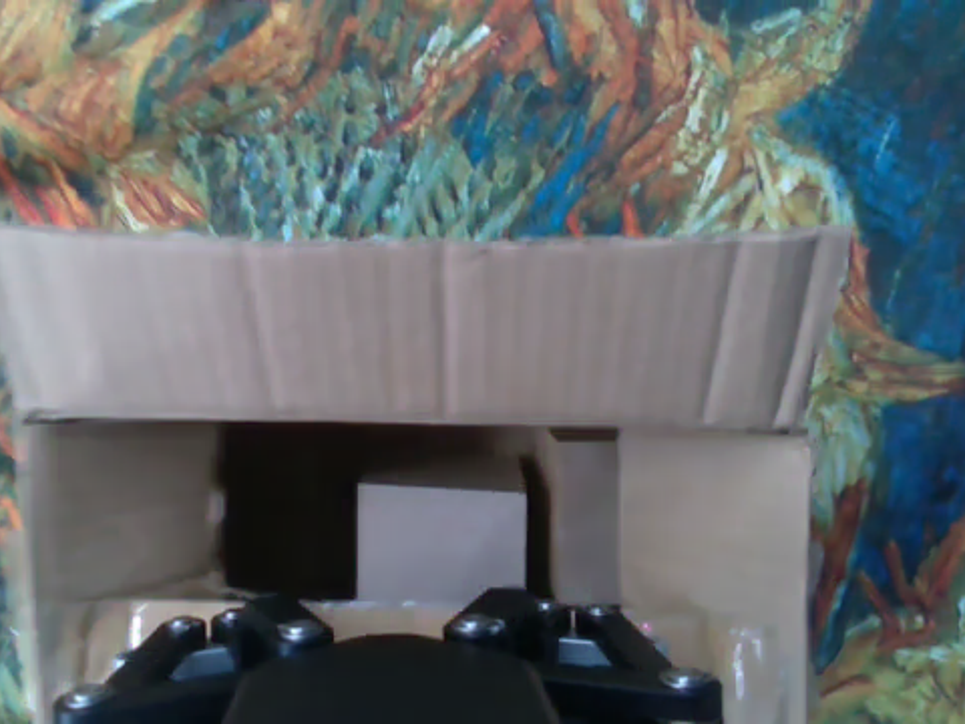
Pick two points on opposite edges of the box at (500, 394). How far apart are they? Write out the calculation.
True span ≈ 20.3 cm
Edges: (20, 462), (816, 350)
Span in the image = √((816 - 20)² + (462 - 350)²) = 804 px
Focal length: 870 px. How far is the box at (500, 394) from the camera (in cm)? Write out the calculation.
Depth = focal length · true span / span in the image = 870 · 20.3 / 804 = 22.0 cm
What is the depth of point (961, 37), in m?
0.34
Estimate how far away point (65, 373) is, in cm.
22.5
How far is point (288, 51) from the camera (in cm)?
35.6
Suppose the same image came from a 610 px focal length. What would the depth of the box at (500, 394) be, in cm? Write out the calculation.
Depth = focal length · true span / span in the image = 610 · 20.3 / 804 = 15.4 cm
